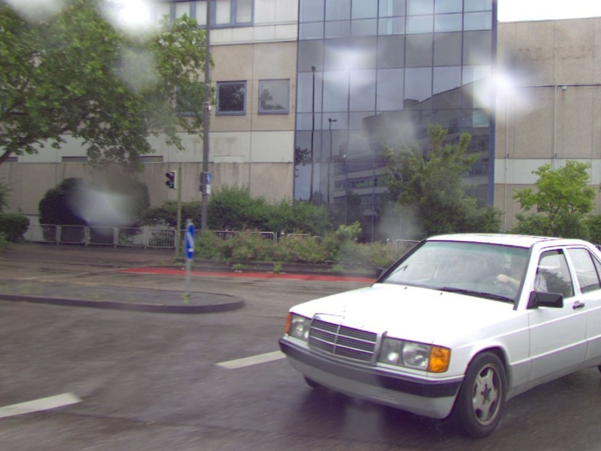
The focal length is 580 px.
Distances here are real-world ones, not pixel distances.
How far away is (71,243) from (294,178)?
11.6 m

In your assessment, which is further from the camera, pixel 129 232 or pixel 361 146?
pixel 361 146

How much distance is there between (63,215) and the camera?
26665 millimetres

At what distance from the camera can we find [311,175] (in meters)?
30.5

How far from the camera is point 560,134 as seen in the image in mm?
39691

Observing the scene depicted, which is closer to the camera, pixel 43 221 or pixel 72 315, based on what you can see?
pixel 72 315

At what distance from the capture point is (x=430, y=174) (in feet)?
78.8

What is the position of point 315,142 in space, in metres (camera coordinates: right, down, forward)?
(0.74, -4.19, 30.48)

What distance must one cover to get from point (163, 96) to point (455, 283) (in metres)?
23.5

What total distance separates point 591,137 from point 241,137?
23669mm

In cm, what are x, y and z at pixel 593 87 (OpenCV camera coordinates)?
(1912, -871, 3937)

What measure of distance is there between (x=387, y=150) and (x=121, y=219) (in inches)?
483

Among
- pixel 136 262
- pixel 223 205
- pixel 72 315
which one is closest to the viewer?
pixel 72 315

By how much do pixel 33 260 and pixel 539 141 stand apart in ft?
109

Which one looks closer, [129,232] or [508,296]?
[508,296]

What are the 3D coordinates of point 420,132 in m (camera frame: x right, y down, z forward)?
(5.97, -4.48, 29.48)

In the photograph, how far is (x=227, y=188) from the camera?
31.4m

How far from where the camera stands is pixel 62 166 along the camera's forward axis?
33342mm

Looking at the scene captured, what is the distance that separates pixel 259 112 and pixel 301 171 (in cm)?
382

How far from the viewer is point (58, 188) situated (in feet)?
89.6

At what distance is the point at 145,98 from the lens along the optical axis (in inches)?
893

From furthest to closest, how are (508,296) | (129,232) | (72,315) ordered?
(129,232) > (72,315) > (508,296)

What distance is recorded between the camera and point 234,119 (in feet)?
103
